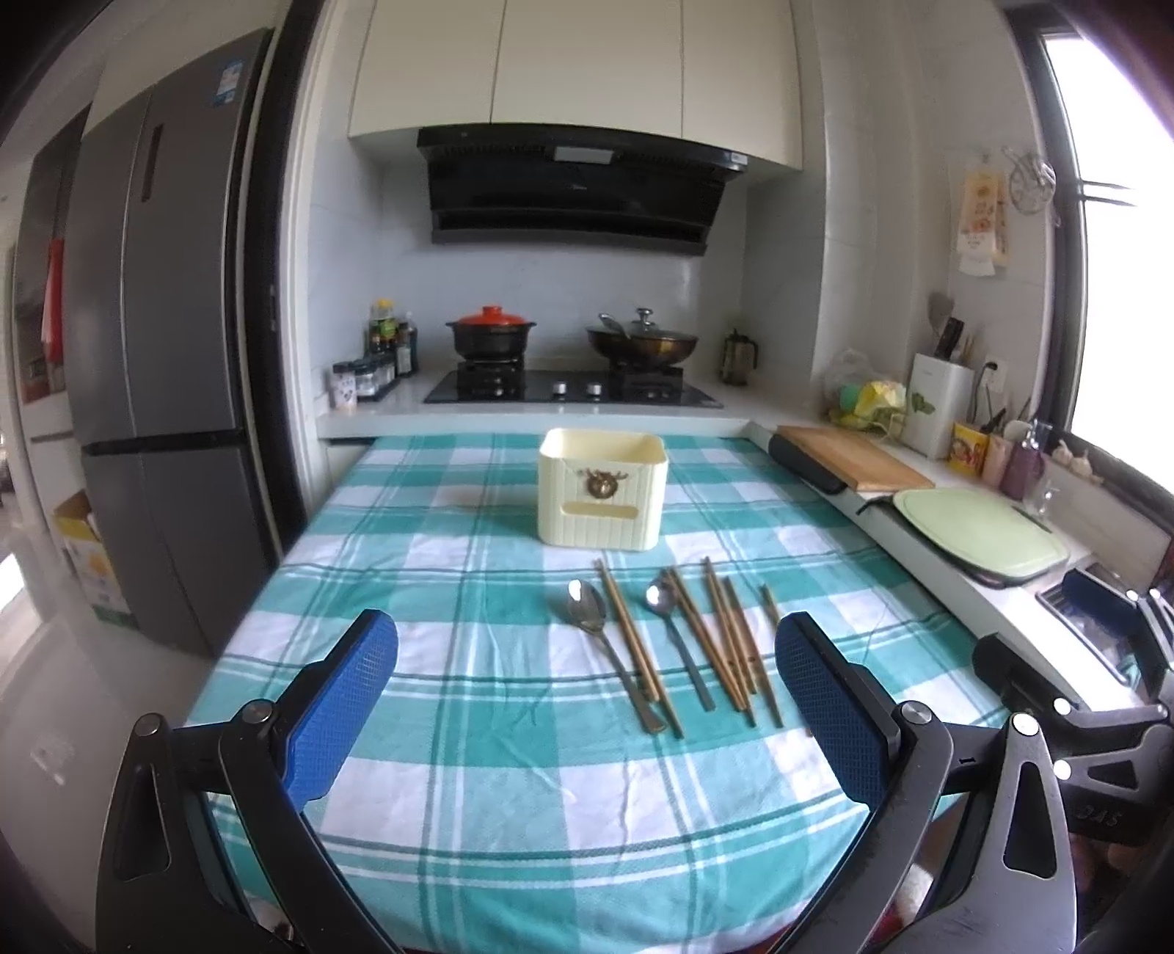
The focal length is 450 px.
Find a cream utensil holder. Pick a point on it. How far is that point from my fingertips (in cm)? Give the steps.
Where the fingertips would meet: at (582, 604), depth ≈ 13.1 cm
Cream utensil holder: at (601, 481), depth ≈ 55.5 cm
Ahead = object depth − fingertip depth = 55.5 − 13.1 = 42.4 cm
Right of the fingertips ≈ 2.2 cm
Down from the fingertips ≈ -4.0 cm
Total distance = √(ahead² + right² + down²) = √(42.4² + 2.2² + (-4.0)²) = 42.6 cm
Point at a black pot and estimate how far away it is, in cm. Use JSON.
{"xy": [478, 343], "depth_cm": 113.2}
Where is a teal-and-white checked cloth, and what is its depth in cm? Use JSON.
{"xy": [503, 806], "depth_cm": 26.0}
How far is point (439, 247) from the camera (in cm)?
129.2
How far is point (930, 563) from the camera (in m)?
0.483
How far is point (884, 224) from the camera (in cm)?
89.9
